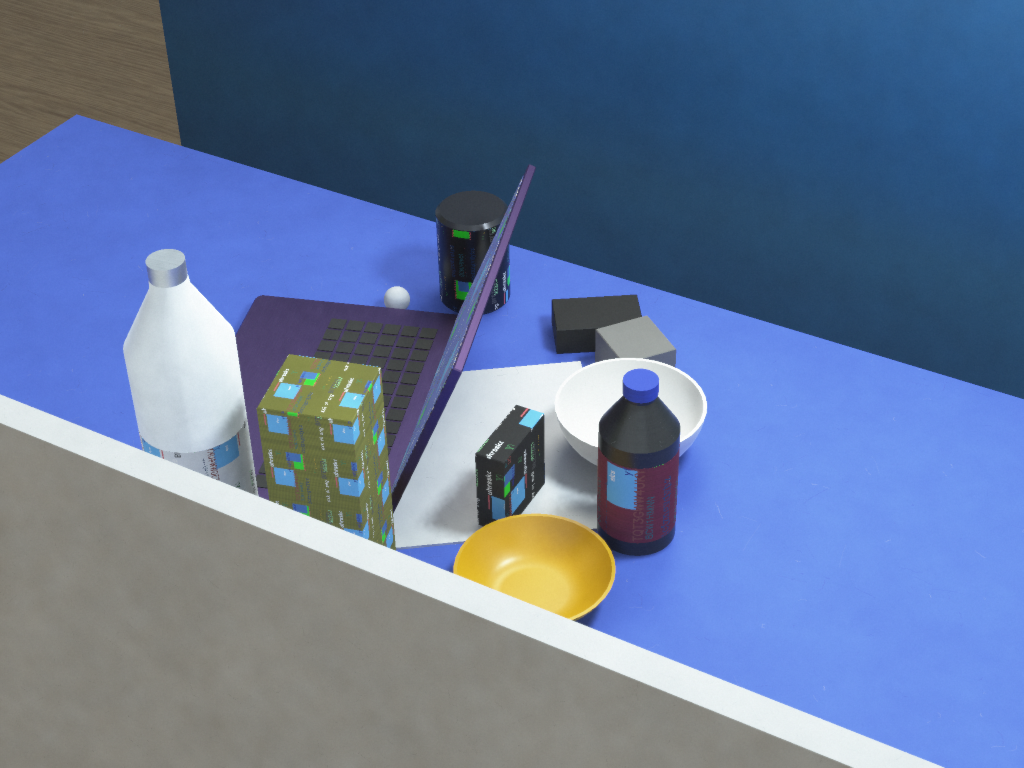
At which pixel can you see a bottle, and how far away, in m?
[638, 469], 1.446 m

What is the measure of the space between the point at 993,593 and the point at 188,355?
2.283 ft

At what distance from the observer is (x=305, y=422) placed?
1.327 meters

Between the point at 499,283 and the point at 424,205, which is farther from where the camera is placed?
the point at 424,205

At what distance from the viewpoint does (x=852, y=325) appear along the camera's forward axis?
1.966m

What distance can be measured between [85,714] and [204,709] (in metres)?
0.127

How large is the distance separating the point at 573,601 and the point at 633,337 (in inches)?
12.78

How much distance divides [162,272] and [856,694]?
2.083 ft

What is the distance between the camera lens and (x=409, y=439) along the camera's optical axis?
161.8cm

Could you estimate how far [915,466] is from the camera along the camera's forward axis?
1597mm

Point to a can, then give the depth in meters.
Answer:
(469, 246), 1.742 meters

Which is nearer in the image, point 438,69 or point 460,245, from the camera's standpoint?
point 460,245

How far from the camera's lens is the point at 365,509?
1.382 meters

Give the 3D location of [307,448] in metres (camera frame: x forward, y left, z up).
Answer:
(1.343, 0.158, -0.050)

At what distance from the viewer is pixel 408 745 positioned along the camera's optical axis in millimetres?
972

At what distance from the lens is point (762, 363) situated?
1724mm

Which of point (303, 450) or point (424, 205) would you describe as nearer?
point (303, 450)

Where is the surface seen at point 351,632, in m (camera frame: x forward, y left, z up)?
(0.939, 0.087, -0.134)

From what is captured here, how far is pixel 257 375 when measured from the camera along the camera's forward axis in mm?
1701
